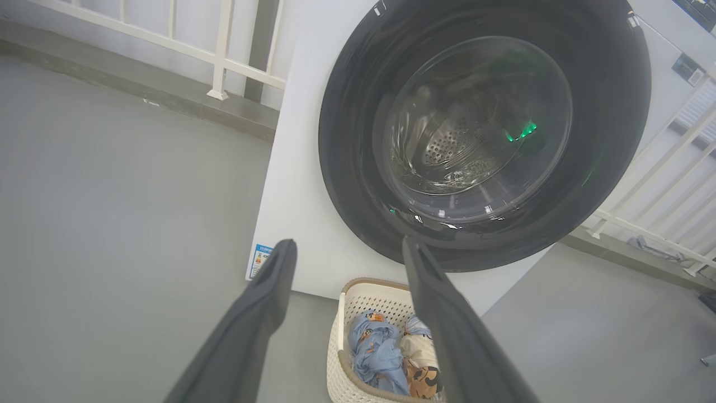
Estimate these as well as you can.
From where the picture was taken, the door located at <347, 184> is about 0.43 meters away.
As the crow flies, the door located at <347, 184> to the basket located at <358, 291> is 0.25 meters.
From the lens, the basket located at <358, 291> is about 0.57 meters away.
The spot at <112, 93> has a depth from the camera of 1.02 meters.
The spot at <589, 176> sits 0.43 meters from the camera.
